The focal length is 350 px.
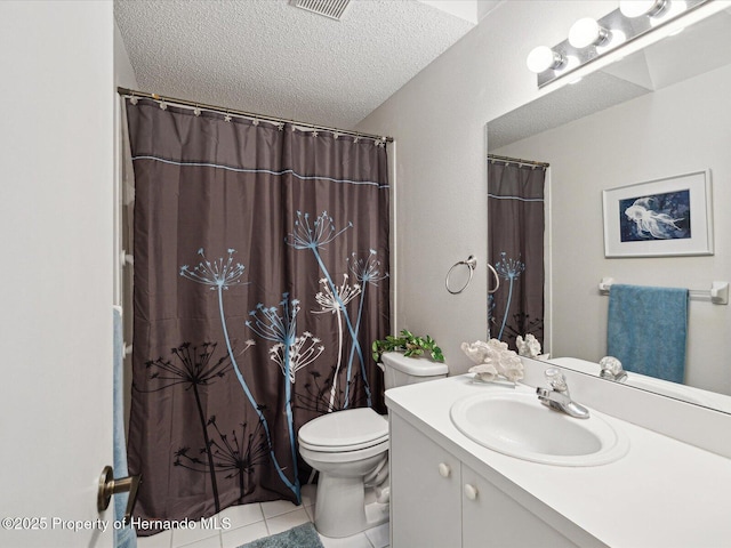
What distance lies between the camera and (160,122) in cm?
170

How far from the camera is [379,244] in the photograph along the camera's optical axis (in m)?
2.21

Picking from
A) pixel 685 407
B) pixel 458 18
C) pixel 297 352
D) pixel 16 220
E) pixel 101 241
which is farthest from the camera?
pixel 297 352

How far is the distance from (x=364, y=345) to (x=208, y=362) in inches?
34.4

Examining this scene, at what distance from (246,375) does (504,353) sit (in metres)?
1.29

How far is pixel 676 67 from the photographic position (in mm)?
967

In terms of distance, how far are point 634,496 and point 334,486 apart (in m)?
1.29

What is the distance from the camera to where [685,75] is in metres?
0.95

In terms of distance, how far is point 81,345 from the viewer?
0.45 meters

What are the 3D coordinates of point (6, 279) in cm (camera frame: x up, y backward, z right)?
(0, -28, -28)

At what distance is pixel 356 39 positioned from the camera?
1688 millimetres

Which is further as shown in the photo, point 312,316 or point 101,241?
point 312,316

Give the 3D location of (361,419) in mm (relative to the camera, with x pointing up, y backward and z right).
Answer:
(-752, -1808, -21)

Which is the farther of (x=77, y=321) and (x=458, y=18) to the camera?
(x=458, y=18)

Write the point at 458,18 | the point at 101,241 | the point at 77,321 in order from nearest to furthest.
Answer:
1. the point at 77,321
2. the point at 101,241
3. the point at 458,18

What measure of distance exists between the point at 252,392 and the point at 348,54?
1836mm

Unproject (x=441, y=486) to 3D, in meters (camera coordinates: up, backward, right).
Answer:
(-0.62, -1.02, 0.22)

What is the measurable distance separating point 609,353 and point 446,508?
71 centimetres

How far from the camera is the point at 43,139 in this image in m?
0.34

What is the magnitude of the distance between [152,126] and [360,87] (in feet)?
3.83

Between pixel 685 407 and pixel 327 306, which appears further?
pixel 327 306

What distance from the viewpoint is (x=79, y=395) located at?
1.46 ft

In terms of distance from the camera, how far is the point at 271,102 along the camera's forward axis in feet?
7.43
